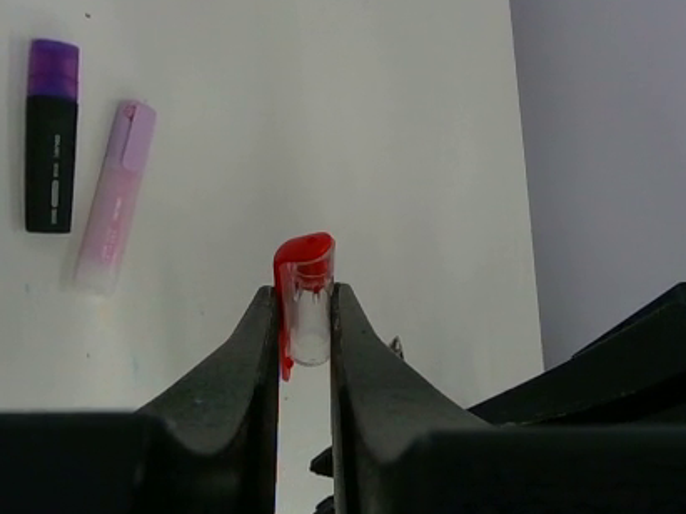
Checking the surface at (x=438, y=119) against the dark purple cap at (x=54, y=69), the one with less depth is the dark purple cap at (x=54, y=69).
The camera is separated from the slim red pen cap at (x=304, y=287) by 138mm.
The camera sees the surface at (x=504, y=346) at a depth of 724mm.
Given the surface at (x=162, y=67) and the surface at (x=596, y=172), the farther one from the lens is the surface at (x=596, y=172).
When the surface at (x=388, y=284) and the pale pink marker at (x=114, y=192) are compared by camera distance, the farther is the surface at (x=388, y=284).
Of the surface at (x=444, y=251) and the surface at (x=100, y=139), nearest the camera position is the surface at (x=100, y=139).
